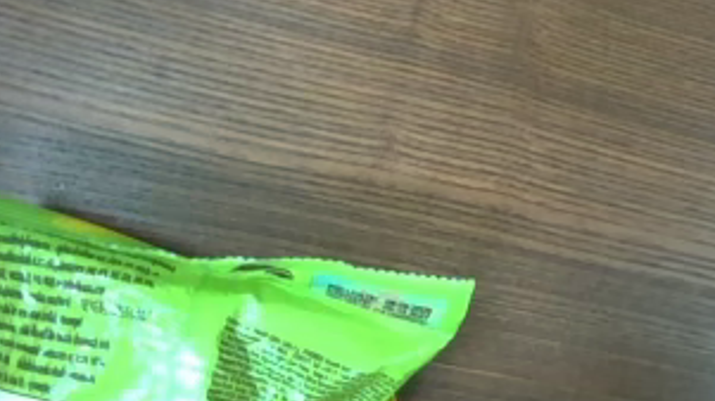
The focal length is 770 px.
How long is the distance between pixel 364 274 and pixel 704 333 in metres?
0.134

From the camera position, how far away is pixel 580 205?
0.873ft

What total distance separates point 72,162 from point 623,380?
0.200 meters

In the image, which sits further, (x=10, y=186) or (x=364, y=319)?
(x=10, y=186)

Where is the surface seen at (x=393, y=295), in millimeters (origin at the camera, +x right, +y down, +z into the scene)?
(11, 28, 226)

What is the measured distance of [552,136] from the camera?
26.6 centimetres

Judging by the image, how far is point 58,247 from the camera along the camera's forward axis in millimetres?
226

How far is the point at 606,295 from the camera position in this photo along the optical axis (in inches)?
10.45

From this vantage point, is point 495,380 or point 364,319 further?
point 495,380

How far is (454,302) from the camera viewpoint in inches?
8.87

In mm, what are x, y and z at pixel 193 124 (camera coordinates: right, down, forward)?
(-52, -24, 261)

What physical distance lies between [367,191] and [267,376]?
0.072 meters

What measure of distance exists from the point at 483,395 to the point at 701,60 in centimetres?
14.4

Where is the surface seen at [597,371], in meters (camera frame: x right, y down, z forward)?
(0.086, 0.061, 0.265)

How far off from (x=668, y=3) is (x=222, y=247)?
0.585 feet

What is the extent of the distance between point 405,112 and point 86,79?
10.2 cm

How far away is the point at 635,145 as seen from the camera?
0.268m

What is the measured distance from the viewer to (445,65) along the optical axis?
10.44 inches

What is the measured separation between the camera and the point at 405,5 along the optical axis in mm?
265

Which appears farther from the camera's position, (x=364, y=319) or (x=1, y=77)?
(x=1, y=77)

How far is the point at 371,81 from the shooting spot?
10.39 inches
